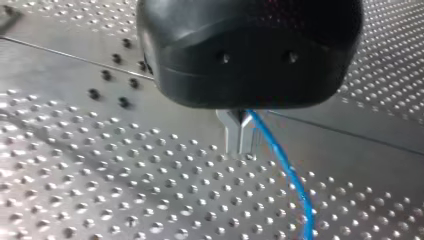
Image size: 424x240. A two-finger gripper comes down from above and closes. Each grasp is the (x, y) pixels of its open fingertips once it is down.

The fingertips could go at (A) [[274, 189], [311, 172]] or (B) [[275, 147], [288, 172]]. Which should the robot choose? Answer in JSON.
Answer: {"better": "A", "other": "too_narrow"}

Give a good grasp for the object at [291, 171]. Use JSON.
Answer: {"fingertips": [[272, 168], [295, 157]]}

